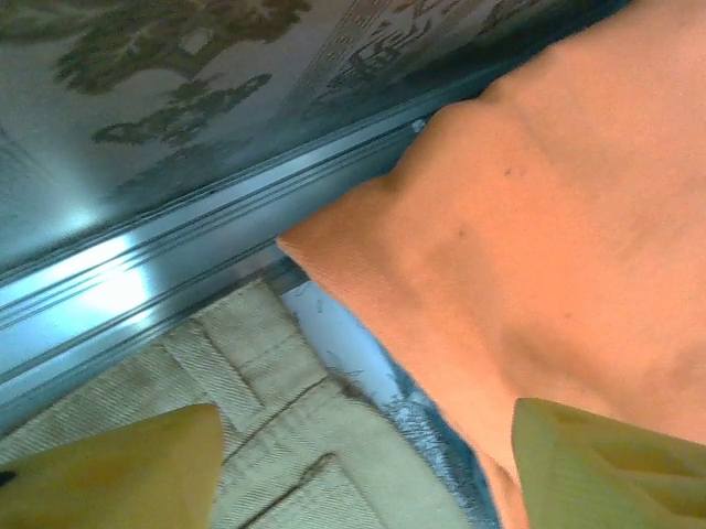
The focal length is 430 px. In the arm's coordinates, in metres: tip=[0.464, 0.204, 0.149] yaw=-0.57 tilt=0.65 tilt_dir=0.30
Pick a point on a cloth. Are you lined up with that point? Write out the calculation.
Cloth: pixel (314, 460)
Spot straight below the gripper: (247, 345)
Offset right in the image ~ 0.035 m
Offset up in the image ~ -0.063 m
Image right, in the arm's axes = (cos(yaw), sin(yaw)) = (cos(-0.57), sin(-0.57)) = (0.842, -0.540)
Image up, in the arm's axes = (-sin(yaw), cos(yaw)) = (0.540, 0.842)
Move = offset right * image right + offset up * image up = 0.035 * (0.842, -0.540) + (-0.063) * (0.540, 0.842) = (-0.005, -0.072) m
Goal = tip + move = (0.464, 0.204) + (-0.005, -0.072) = (0.459, 0.132) m
Distance to move = sqrt((-0.005)**2 + (-0.072)**2) = 0.072 m
Lined up (within 0.02 m)? 0.072 >= 0.02, so no
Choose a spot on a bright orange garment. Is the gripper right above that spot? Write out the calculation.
Bright orange garment: pixel (523, 259)
Spot straight below the gripper: (247, 345)
Offset right in the image ~ 0.108 m
Offset up in the image ~ 0.039 m
Image right, in the arm's axes = (cos(yaw), sin(yaw)) = (cos(-0.57), sin(-0.57)) = (0.842, -0.540)
Image up, in the arm's axes = (-sin(yaw), cos(yaw)) = (0.540, 0.842)
Move = offset right * image right + offset up * image up = 0.108 * (0.842, -0.540) + 0.039 * (0.540, 0.842) = (0.112, -0.025) m
Goal = tip + move = (0.464, 0.204) + (0.112, -0.025) = (0.576, 0.179) m
Distance to move = sqrt(0.112**2 + (-0.025)**2) = 0.115 m
Lined up (within 0.02 m)? 0.115 >= 0.02, so no
